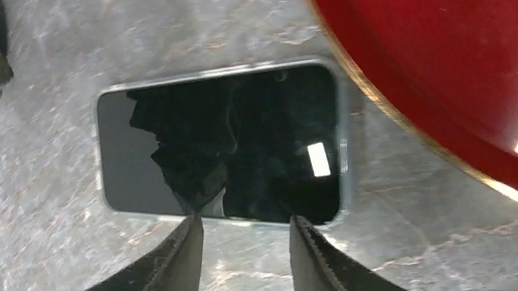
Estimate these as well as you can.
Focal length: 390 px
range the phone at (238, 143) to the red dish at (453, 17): 10.0 cm
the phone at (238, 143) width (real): 7.1 cm
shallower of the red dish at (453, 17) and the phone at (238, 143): the red dish
